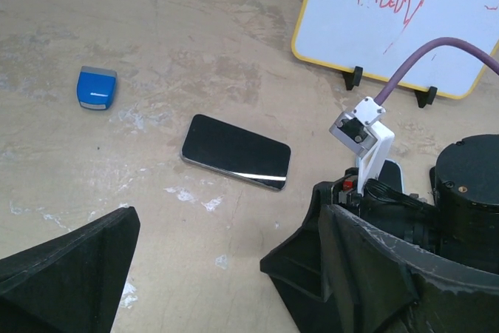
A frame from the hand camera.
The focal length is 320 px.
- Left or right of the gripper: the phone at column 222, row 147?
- Left.
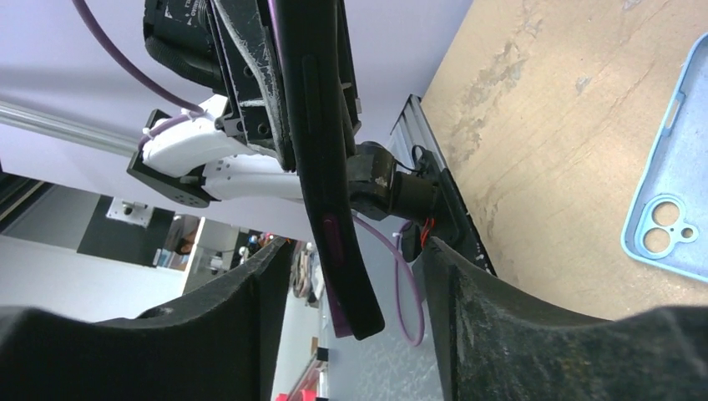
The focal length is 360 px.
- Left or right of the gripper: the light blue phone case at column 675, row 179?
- Right.
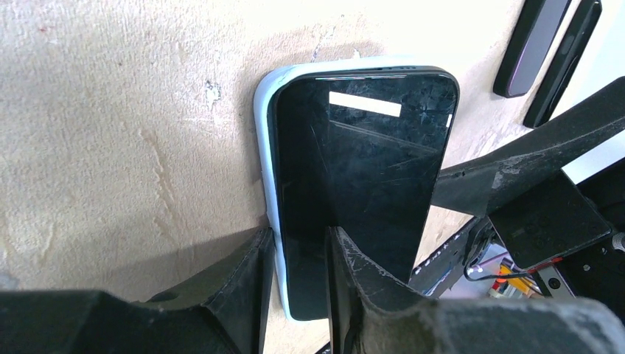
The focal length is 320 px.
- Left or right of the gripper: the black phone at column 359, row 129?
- Right.
